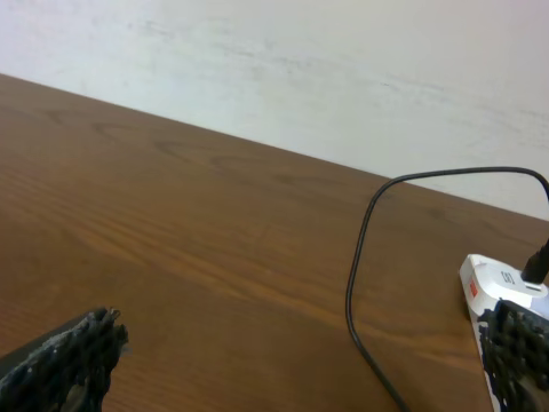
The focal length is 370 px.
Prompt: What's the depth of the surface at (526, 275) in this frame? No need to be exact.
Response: Approximately 321 mm.

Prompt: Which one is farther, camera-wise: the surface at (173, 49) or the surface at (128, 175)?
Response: Farther: the surface at (173, 49)

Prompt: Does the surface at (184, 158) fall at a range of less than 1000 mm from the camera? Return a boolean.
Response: True

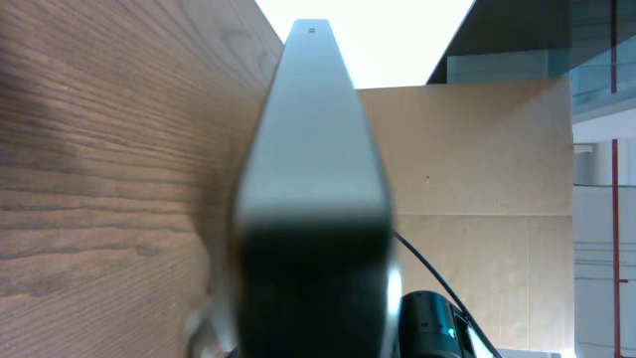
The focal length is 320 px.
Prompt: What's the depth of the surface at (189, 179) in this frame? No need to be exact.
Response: Approximately 333 mm.

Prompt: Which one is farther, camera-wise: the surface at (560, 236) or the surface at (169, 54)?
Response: Farther: the surface at (560, 236)

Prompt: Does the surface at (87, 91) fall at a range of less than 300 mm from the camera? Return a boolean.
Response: True

